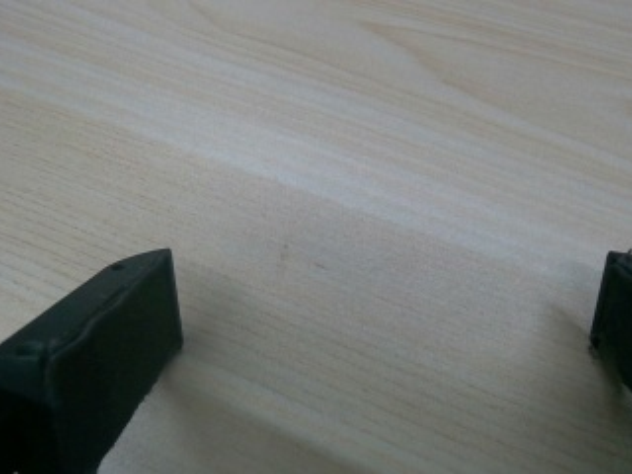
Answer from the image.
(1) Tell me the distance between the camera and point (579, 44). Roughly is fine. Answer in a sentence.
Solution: Its depth is about 0.14 metres.
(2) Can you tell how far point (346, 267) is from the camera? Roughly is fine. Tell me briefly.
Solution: Estimated at 0.11 metres.
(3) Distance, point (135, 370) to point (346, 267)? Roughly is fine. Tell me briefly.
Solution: Straight line: 0.05 metres.
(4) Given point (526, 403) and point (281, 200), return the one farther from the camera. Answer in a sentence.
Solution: I think point (281, 200).
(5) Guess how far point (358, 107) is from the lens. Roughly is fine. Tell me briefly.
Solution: Depth: 0.13 metres.
